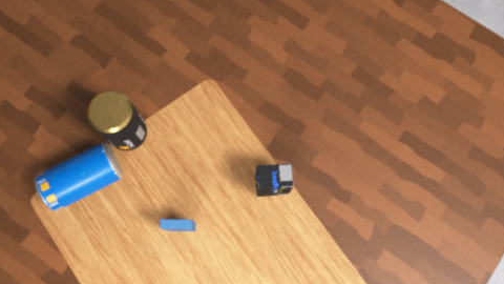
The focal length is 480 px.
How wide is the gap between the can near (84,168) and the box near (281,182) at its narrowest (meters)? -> approx. 0.213 meters
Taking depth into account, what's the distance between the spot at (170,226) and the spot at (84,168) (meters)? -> approx. 0.161 meters
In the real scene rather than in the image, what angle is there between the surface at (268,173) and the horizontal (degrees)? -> approx. 0 deg
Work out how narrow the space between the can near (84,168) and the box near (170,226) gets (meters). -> approx. 0.098 meters
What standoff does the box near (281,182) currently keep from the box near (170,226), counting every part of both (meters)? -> approx. 0.108 meters
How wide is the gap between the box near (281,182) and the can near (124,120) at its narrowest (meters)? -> approx. 0.195 meters
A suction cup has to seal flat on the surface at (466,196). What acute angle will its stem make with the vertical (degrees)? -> approx. 0 deg
